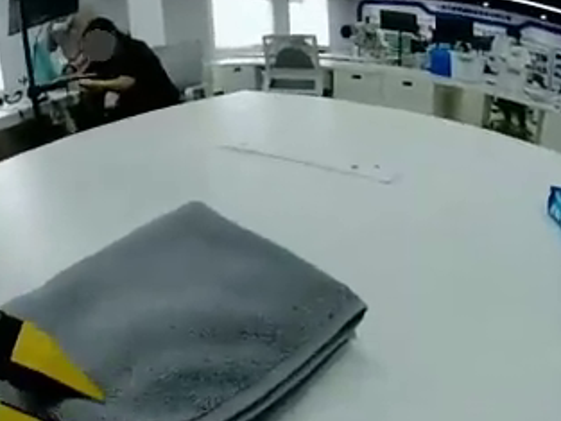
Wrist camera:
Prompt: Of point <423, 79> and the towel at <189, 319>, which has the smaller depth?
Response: towel at <189, 319>

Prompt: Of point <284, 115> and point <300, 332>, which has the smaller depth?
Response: point <300, 332>

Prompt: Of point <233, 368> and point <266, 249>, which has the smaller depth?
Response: point <233, 368>

